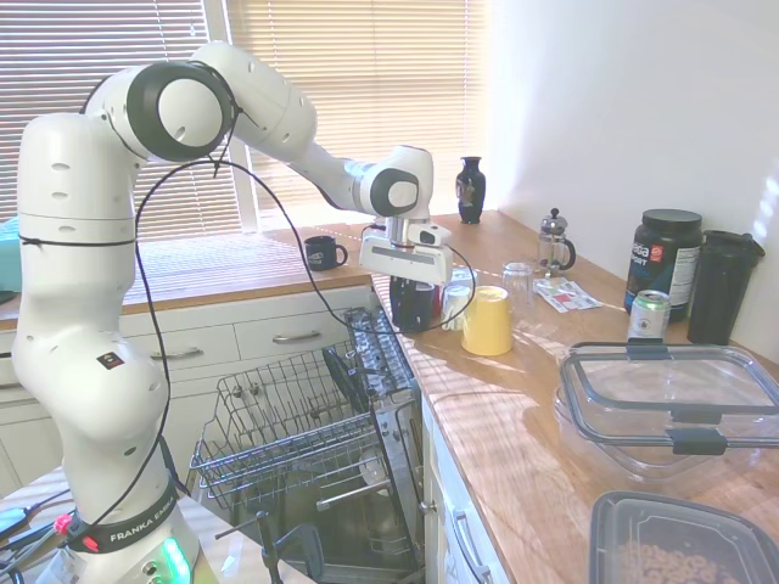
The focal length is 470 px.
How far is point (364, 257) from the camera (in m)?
0.997
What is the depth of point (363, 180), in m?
0.826
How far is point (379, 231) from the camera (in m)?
0.982
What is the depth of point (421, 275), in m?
0.939
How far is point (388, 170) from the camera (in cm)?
82.0
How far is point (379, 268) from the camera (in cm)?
98.6
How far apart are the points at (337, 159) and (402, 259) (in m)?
0.229
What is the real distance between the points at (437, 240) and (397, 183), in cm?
13.7
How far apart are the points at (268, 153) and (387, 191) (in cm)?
21.8
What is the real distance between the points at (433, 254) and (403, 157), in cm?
19.0
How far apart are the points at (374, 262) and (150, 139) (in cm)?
54.4
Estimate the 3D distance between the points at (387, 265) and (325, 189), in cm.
20.0
